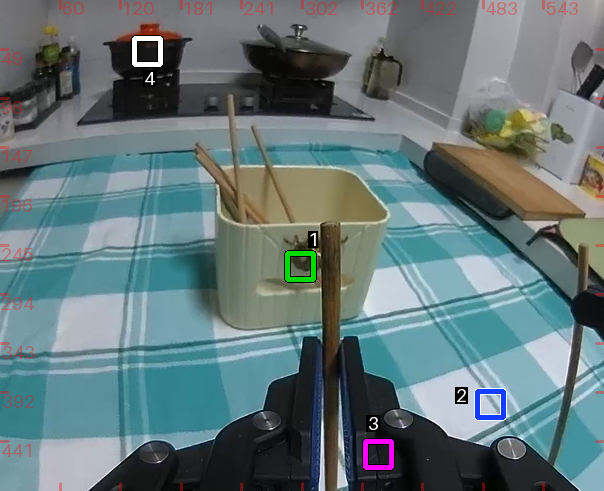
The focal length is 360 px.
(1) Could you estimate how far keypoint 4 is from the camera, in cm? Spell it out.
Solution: Seventy-seven centimetres.
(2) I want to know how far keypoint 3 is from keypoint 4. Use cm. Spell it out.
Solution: Ninety-seven centimetres.
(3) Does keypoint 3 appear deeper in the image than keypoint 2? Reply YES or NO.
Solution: NO.
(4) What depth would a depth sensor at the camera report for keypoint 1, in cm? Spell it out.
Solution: Thirty-three centimetres.
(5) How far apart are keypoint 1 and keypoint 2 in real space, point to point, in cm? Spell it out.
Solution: Twenty-four centimetres.
